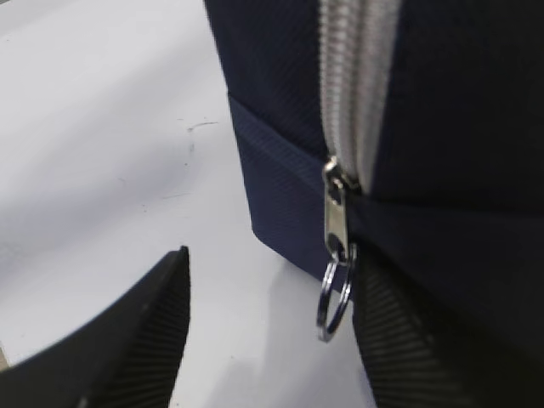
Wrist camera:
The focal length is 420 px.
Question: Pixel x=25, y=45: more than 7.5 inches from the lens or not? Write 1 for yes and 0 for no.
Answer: 1

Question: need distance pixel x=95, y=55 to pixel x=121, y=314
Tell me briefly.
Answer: Roughly 14 inches.

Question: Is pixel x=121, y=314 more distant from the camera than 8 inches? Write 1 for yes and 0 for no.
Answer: 0

